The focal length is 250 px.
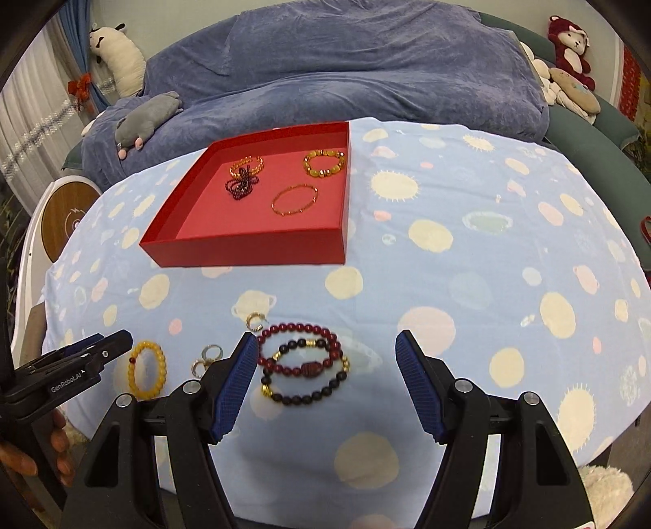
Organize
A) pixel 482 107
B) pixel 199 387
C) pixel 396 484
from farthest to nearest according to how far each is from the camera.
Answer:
pixel 482 107, pixel 396 484, pixel 199 387

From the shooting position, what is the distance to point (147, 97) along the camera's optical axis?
98.2cm

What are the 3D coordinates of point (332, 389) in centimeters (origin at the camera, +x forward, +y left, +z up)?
(17.6, -0.4, -8.7)

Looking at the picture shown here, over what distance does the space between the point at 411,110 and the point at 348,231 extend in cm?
75.9

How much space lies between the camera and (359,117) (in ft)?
2.489

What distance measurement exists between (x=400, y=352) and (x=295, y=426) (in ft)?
0.358

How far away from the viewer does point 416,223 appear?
0.847ft

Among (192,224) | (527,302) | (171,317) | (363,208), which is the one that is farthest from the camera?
(192,224)

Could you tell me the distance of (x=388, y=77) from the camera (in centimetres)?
78.3

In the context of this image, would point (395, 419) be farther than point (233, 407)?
Yes

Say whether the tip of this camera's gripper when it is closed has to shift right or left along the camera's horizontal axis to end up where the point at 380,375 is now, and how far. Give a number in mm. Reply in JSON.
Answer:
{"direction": "right", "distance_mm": 39}

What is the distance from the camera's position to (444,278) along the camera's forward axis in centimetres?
21.5

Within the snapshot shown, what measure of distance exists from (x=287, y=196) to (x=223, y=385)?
276 millimetres

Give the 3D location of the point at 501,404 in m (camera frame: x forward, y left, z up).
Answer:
(0.066, -0.063, -0.047)

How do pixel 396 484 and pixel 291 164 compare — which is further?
pixel 291 164

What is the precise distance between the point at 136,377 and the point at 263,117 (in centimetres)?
88.6

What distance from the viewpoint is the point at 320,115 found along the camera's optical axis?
0.763 metres

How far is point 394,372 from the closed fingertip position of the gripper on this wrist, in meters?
0.079

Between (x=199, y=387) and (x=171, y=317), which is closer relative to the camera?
(x=199, y=387)

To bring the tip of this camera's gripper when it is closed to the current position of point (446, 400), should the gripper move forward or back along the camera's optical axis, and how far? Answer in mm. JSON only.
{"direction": "back", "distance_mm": 60}

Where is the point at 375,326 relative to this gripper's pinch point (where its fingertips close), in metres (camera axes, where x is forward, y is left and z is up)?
(0.071, -0.039, -0.007)

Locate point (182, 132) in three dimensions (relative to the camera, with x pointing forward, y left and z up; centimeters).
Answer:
(80.0, 60.0, 58.9)

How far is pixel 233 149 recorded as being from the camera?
0.381 metres

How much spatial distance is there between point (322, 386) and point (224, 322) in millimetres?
110

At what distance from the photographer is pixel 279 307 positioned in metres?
0.223

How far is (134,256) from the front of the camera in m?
0.302

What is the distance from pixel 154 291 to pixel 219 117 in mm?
863
